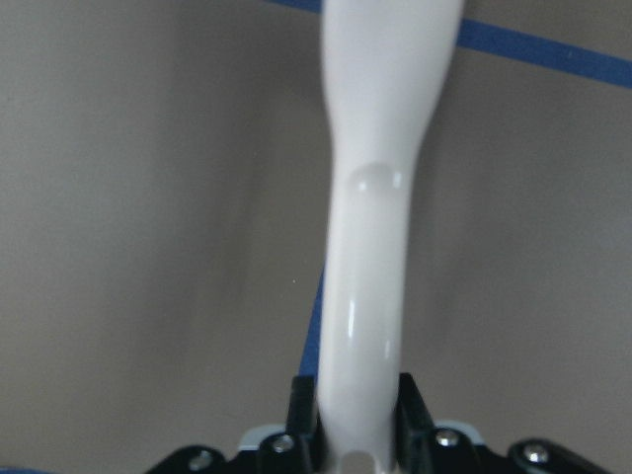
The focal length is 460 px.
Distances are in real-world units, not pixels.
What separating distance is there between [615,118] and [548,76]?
3.4 centimetres

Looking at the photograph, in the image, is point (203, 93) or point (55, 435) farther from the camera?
point (55, 435)

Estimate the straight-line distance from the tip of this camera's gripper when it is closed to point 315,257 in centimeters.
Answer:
6.4

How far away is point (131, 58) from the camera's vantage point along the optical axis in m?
0.173

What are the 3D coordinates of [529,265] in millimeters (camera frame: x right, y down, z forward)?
(92, 14, 202)

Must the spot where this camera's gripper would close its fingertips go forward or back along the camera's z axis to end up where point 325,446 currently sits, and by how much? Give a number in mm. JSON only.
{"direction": "back", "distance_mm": 26}

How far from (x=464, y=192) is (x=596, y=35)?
7.8 centimetres

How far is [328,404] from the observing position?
13.4cm

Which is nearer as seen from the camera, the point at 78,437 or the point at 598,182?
the point at 598,182

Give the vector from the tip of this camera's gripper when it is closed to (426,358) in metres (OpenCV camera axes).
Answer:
(0.038, -0.002, 0.054)

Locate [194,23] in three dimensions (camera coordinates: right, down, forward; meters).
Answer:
(-0.048, -0.079, 0.171)

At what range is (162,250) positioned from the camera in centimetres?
19.5

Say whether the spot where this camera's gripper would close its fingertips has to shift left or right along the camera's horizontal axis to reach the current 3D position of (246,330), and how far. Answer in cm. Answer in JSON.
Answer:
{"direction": "left", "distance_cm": 4.5}

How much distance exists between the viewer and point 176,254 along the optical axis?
0.195 m

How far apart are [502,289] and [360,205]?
10.4 centimetres

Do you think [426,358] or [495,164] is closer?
[495,164]

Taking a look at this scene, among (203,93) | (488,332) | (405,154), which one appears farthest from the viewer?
(488,332)

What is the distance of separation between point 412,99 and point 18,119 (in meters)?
0.152

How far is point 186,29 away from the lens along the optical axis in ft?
0.561

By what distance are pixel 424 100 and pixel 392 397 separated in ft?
0.297

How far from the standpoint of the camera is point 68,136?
181mm

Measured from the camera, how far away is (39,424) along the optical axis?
0.217 metres

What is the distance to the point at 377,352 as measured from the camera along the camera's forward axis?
0.133 metres

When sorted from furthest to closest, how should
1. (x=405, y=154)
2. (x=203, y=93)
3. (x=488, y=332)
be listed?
(x=488, y=332)
(x=203, y=93)
(x=405, y=154)

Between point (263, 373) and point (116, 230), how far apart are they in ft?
0.300

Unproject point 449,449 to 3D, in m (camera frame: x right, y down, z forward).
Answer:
(0.030, 0.051, 0.109)

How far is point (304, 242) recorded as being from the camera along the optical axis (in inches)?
7.70
